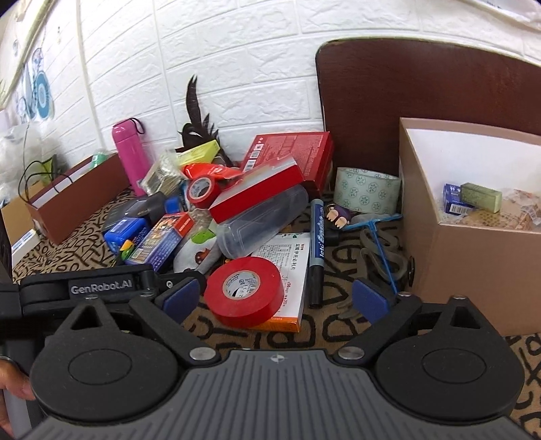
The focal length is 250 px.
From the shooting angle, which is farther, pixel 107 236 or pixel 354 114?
pixel 354 114

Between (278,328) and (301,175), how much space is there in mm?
144

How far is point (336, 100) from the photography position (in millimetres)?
362

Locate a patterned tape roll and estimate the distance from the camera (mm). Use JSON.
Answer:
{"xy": [367, 193], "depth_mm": 297}

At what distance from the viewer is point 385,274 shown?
0.208 m

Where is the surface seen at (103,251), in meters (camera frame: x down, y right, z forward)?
(0.056, -0.314, 0.374)

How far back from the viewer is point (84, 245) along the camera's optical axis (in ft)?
1.316

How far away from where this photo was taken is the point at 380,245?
0.234 metres

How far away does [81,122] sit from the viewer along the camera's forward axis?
0.610 metres

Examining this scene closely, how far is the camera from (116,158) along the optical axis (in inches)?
22.99

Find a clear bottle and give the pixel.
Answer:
[264,220]

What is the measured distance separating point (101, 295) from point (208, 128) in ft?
1.442

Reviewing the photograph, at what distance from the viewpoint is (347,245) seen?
0.297 m

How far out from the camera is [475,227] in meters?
0.106

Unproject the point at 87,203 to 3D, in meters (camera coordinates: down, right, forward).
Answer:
(-0.042, -0.486, 0.510)

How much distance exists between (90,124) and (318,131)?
2.343ft

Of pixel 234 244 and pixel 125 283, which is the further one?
pixel 234 244

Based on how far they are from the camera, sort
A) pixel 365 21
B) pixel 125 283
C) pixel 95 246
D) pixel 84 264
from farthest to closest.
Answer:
1. pixel 95 246
2. pixel 84 264
3. pixel 365 21
4. pixel 125 283

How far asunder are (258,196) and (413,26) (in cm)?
35.7

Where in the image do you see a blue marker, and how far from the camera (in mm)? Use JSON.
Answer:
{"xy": [316, 244], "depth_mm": 271}

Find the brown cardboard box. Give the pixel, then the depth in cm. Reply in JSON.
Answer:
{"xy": [456, 264], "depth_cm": 12.3}
